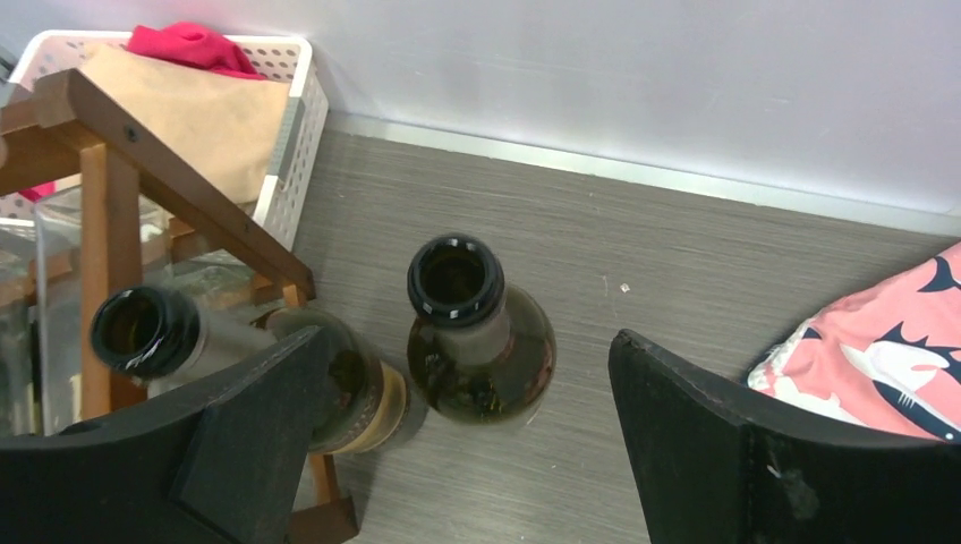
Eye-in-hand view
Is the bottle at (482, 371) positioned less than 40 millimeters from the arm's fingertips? no
